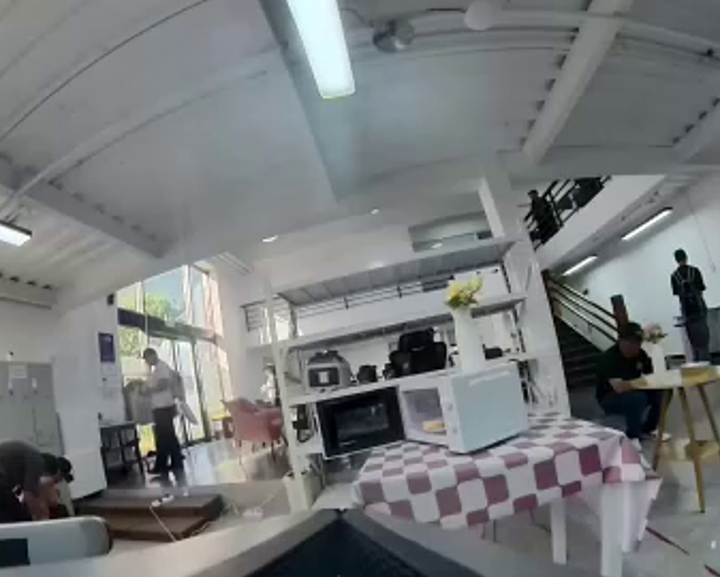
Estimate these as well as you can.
Find the distance between the microwave at pixel 473,404 and the camera. Use a full sentence. Relative to the camera, the microwave at pixel 473,404 sits at a depth of 0.91 m.
Give me the range from the camera to the point at 298,212. Use a full sentence. The distance from the camera to the point at 298,212 comes out to 3.02 m.
What depth does the camera see the point at 191,334 at? Use a full sentence. The z-distance from the camera to the point at 191,334 is 5.67 m.
Guess how far the point at 345,477 is from the lens. Use a full sentence. Relative to the camera, the point at 345,477 sits at a depth of 2.46 m.
